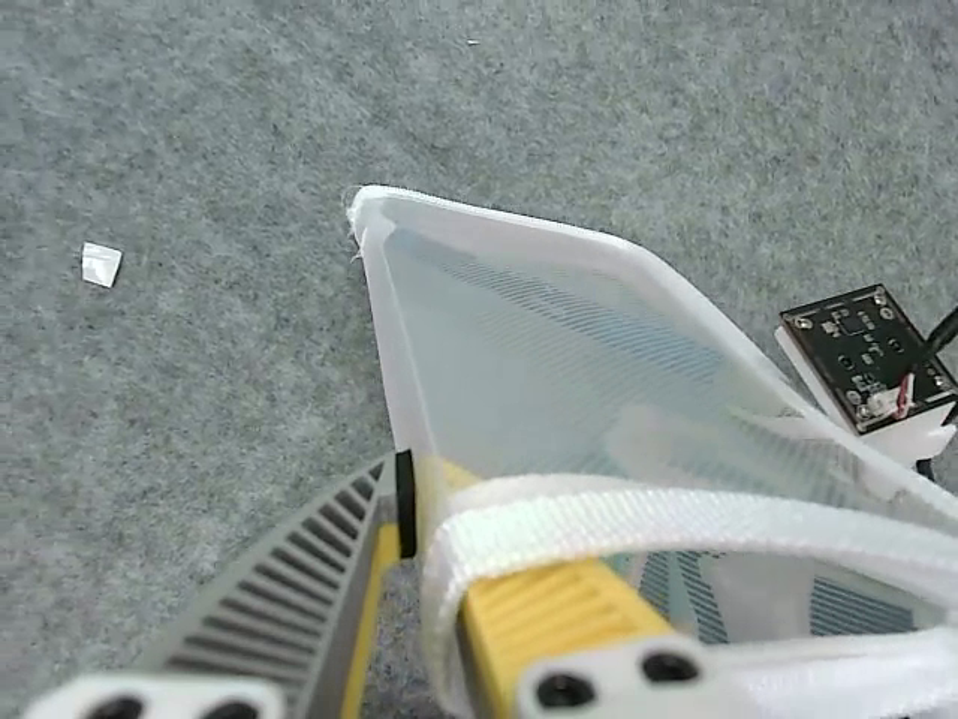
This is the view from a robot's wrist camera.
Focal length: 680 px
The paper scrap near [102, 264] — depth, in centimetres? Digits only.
25
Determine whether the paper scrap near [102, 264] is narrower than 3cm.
Yes
